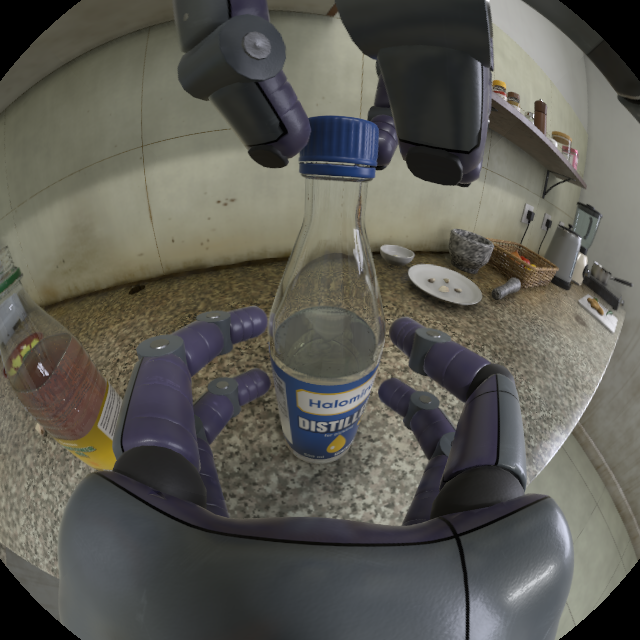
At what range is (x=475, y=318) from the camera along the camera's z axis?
383 millimetres

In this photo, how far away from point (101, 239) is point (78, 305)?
0.567ft

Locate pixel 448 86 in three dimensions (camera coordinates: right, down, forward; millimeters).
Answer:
(18, -33, 19)

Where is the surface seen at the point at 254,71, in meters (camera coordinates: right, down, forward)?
(-0.014, -0.052, 0.030)

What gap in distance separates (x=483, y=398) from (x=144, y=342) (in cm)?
12.7

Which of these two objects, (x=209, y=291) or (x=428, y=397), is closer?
(x=428, y=397)

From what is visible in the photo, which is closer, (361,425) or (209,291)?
(361,425)

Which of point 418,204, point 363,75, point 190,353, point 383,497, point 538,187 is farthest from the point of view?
point 538,187

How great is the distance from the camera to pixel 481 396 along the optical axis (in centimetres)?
6.3

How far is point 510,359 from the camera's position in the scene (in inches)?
11.69

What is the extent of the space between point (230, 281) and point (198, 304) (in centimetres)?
9.1

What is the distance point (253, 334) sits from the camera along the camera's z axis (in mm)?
135

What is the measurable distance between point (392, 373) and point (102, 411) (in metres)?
0.295

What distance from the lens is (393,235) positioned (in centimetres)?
58.2

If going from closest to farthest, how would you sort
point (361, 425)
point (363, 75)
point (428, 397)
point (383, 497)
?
point (428, 397)
point (383, 497)
point (361, 425)
point (363, 75)

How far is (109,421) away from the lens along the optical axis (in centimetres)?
11.7

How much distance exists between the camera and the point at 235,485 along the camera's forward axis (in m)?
0.166

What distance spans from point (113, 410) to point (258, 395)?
0.397 ft

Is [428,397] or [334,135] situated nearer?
[334,135]

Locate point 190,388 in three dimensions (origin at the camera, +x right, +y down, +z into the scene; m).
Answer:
(-0.045, 0.024, 0.073)

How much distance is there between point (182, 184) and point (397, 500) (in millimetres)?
584

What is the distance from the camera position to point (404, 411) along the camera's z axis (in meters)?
0.134

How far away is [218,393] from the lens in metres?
0.126
